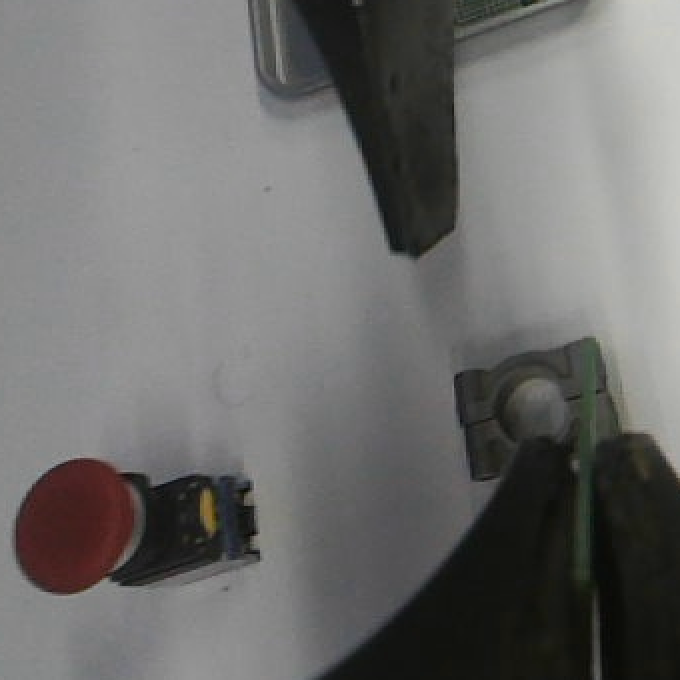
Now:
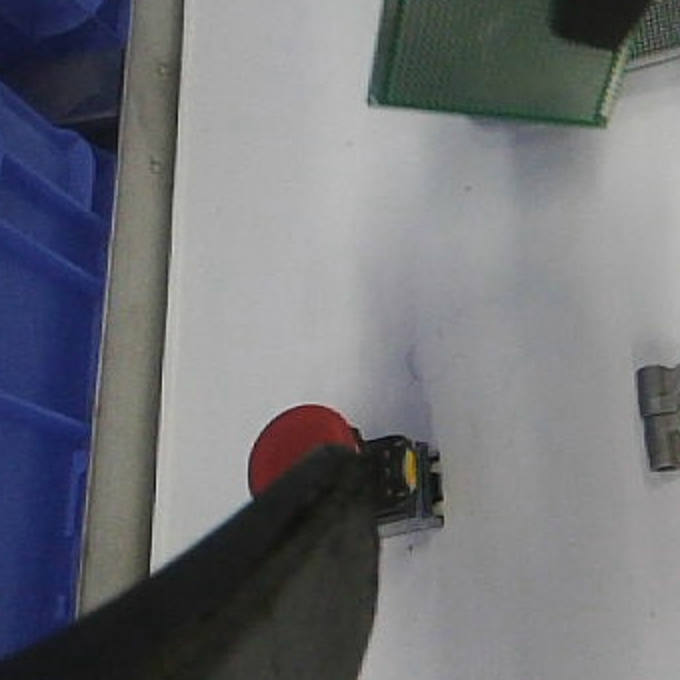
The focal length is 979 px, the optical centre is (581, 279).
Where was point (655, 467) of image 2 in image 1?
[476, 477]
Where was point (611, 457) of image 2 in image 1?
[433, 468]
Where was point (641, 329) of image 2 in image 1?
[459, 330]
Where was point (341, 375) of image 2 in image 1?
[138, 404]
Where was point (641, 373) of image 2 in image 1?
[458, 378]
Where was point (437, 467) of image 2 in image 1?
[249, 498]
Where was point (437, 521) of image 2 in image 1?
[251, 557]
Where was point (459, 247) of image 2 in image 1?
[260, 254]
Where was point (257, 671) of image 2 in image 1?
on the gripper
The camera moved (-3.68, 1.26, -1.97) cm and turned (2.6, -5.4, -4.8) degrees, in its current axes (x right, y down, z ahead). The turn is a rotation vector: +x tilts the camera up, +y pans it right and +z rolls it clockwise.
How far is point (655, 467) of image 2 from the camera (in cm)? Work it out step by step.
In image 1: (476, 477)
Lens distortion: small
Corrected for the turn = (476, 477) rotated by (-2.6, 5.4, 4.8) degrees = (550, 517)
Disparity in x = 550 - 655 = -105 px
Pixels from centre = 550 - 581 = -31 px
Depth = (focal length × move right - pixels from centre × move ahead) / disparity = (979 × (-3.68) - (-31) × (-1.97)) / (-105) = (-3602.72 - 61.07) / (-105) = -3663.79 / (-105) = 34.9 cm
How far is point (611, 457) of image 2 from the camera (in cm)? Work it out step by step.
In image 1: (433, 468)
Lens distortion: small
Corrected for the turn = (433, 468) rotated by (-2.6, 5.4, 4.8) degrees = (508, 503)
Disparity in x = 508 - 611 = -103 px
Pixels from centre = 508 - 581 = -73 px
Depth = (focal length × move right - pixels from centre × move ahead) / disparity = (979 × (-3.68) - (-73) × (-1.97)) / (-103) = (-3602.72 - 143.81) / (-103) = -3746.53 / (-103) = 36.4 cm
